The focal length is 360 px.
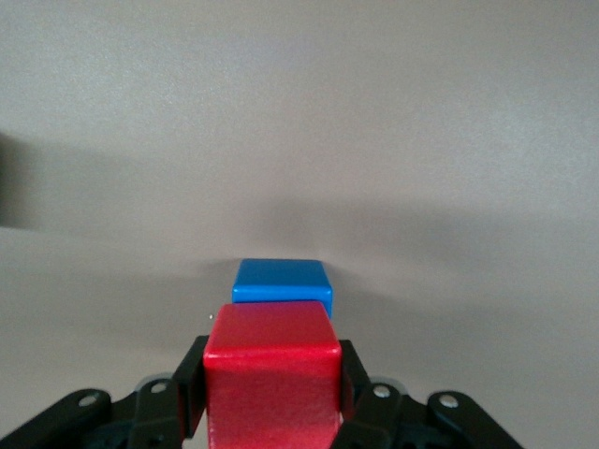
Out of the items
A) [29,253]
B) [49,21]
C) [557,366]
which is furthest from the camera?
[557,366]

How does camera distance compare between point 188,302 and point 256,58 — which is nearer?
point 256,58

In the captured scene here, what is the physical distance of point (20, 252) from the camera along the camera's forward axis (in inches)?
8.31

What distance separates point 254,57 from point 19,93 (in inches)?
5.08

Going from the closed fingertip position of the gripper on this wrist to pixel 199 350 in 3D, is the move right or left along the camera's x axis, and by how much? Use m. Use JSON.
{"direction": "left", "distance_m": 0.030}

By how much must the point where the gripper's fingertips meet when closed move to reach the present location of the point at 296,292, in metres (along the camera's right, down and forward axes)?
(0.008, -0.028, 0.012)

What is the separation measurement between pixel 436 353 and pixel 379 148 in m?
0.139

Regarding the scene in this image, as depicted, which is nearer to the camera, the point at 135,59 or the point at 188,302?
the point at 135,59

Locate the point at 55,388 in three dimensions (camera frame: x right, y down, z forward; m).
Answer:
(-0.157, 0.104, 0.229)

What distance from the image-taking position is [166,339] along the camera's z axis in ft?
0.742

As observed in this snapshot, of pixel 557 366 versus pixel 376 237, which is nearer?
pixel 376 237

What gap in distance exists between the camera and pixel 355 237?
220 mm

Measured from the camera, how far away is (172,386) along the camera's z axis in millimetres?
116

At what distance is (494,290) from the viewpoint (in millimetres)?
232

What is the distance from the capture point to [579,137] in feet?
0.709

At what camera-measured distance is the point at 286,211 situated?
0.215 meters

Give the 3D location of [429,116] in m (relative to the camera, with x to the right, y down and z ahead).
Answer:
(0.074, -0.064, 0.209)

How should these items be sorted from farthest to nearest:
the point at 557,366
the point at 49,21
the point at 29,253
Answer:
1. the point at 557,366
2. the point at 29,253
3. the point at 49,21

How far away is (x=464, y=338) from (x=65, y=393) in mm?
260

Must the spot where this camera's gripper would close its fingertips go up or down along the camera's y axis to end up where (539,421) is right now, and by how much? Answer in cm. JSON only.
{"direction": "down", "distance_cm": 7.8}

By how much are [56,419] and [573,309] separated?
283 mm

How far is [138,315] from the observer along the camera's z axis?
8.75 inches

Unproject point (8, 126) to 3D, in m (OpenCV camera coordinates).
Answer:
(-0.161, -0.055, 0.198)

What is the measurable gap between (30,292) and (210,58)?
0.573 feet

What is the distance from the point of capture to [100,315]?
221mm

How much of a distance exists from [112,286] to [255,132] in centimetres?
12.7

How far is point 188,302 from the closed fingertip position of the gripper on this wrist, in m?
0.084
